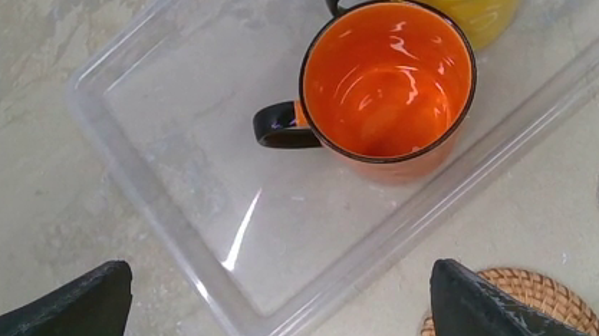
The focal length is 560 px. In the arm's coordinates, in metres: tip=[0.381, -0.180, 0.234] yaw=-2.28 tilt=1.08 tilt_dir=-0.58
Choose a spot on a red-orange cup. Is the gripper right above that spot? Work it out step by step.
Red-orange cup: at (387, 73)
Where the gripper would land: (372, 297)
Offset right in the picture ≈ 0.017 m
Offset up in the picture ≈ 0.136 m
Picture right, in the arm's axes = (cos(yaw), sin(yaw)) = (cos(-2.28), sin(-2.28)) = (-0.651, -0.759)
Picture up, in the arm's axes = (-sin(yaw), cos(yaw)) = (0.759, -0.651)
Move = offset right * picture right + offset up * picture up = 0.017 * (-0.651, -0.759) + 0.136 * (0.759, -0.651) = (0.092, -0.101) m
New position = tip + move = (0.381, -0.180) + (0.092, -0.101) = (0.473, -0.281) m
Length of the move = sqrt(0.092^2 + (-0.101)^2) = 0.137 m
Lined up (within 0.02 m)? 0.137 >= 0.02, so no
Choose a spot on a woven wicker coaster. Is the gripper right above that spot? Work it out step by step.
Woven wicker coaster: at (530, 289)
Where the gripper would land: (372, 297)
Offset right in the picture ≈ 0.094 m
Offset up in the picture ≈ 0.003 m
Picture right, in the arm's axes = (cos(yaw), sin(yaw)) = (cos(-2.28), sin(-2.28)) = (-0.651, -0.759)
Picture up, in the arm's axes = (-sin(yaw), cos(yaw)) = (0.759, -0.651)
Move = offset right * picture right + offset up * picture up = 0.094 * (-0.651, -0.759) + 0.003 * (0.759, -0.651) = (-0.059, -0.073) m
New position = tip + move = (0.381, -0.180) + (-0.059, -0.073) = (0.322, -0.253) m
Length of the move = sqrt((-0.059)^2 + (-0.073)^2) = 0.094 m
Lined up (within 0.02 m)? 0.094 >= 0.02, so no
